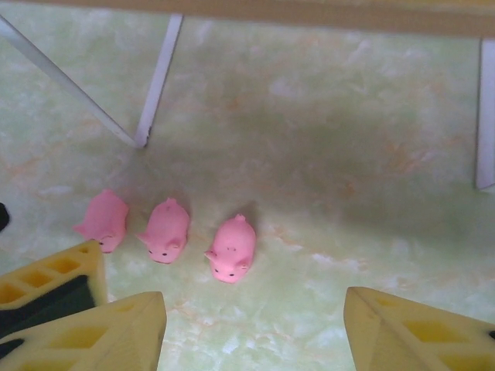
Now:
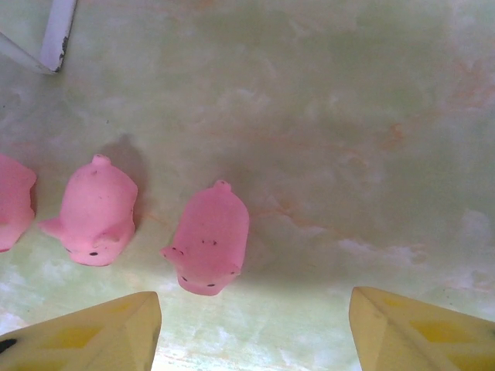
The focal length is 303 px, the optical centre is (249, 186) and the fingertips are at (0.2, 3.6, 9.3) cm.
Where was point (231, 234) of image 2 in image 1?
[244, 245]
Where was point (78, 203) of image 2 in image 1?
[158, 223]
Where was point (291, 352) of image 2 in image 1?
[280, 324]
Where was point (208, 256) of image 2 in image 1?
[230, 257]
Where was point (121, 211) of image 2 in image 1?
[182, 229]
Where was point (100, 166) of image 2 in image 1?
[172, 204]
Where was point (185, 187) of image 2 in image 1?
[217, 218]
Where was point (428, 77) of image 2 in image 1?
[370, 154]
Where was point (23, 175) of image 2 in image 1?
[122, 207]
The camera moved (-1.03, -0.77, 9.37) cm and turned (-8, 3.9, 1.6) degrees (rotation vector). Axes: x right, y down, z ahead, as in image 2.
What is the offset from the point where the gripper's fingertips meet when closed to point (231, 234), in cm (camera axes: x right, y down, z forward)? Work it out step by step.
In image 1: (244, 245)
Lens distortion: small
Corrected for the turn = (244, 245) rotated by (8, -3.9, -1.6) degrees = (225, 202)
Shift in y = 202 − 234 = -32 px
Pixels from centre = 202 − 186 = 16 px
Depth = (focal length × move down − pixels from centre × move ahead) / shift = (303 × (-0.77) − 16 × 9.37) / (-32) = (-233.31 − 149.92) / (-32) = -383.23 / (-32) = 12.0 cm
Right of the camera = (x − centre x) × depth / focal length = (231 − 249) × 12.0 / 303 = -0.7 cm
Down from the camera = (y − centre y) × depth / focal length = (234 − 186) × 12.0 / 303 = 1.9 cm
Offset = (right, down, depth) − fingertips = (-0.7, 1.9, 12.0) − (0.2, 3.6, 9.3) = (-0.9, -1.7, 2.7) cm
Between the fingers? no
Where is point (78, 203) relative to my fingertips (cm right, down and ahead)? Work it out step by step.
In image 1: (158, 223)
Lens distortion: small
Corrected for the turn = (158, 223) rotated by (8, -3.9, -1.6) degrees = (136, 184)
Shift in x = 136 − 78 = 58 px
Pixels from centre = 136 − 249 = -113 px
Depth = (focal length × move right − pixels from centre × move ahead) / shift = (303 × (-1.03) − (-113) × 9.37) / 58 = (-312.09 − (-1058.81)) / 58 = 746.72 / 58 = 12.9 cm
Right of the camera = (x − centre x) × depth / focal length = (78 − 249) × 12.9 / 303 = -7.3 cm
Down from the camera = (y − centre y) × depth / focal length = (203 − 186) × 12.9 / 303 = 0.7 cm
Offset = (right, down, depth) − fingertips = (-7.3, 0.7, 12.9) − (0.2, 3.6, 9.3) = (-7.5, -2.9, 3.6) cm
Between the fingers? no
